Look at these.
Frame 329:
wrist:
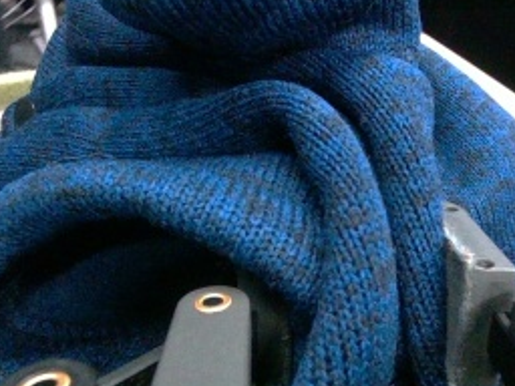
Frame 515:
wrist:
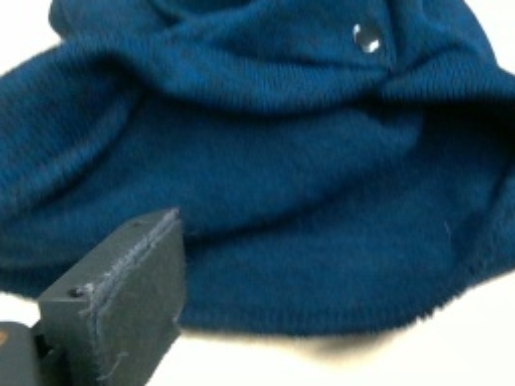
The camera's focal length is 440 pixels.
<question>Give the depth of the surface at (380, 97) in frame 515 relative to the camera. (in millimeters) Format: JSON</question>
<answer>{"answer_mm": 153}</answer>
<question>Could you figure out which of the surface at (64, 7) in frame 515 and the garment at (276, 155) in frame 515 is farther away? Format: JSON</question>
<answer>{"answer": "surface at (64, 7) in frame 515"}</answer>
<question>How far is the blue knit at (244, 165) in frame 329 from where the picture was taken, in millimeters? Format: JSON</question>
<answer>{"answer_mm": 87}</answer>
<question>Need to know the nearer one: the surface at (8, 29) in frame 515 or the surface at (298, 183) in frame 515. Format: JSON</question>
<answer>{"answer": "surface at (298, 183) in frame 515"}</answer>
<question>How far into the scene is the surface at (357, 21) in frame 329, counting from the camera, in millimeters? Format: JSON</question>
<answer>{"answer_mm": 87}</answer>
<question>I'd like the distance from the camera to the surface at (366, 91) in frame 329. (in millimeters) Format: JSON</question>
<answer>{"answer_mm": 85}</answer>
